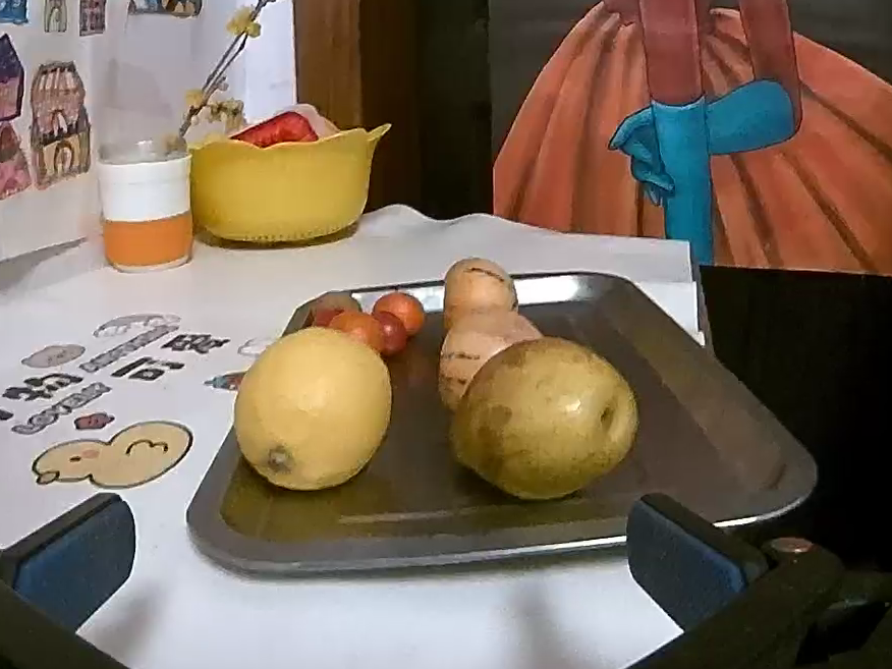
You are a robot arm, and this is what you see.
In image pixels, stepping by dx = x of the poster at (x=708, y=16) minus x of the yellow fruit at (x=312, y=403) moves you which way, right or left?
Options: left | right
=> right
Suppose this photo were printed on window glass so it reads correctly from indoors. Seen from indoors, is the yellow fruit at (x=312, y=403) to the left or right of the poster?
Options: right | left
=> left
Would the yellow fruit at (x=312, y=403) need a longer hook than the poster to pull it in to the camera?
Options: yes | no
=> no
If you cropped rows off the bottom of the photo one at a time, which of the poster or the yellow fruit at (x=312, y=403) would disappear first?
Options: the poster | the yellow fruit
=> the yellow fruit
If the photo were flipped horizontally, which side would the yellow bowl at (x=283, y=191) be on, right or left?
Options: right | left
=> right
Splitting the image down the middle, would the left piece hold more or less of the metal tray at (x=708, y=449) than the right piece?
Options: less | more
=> less
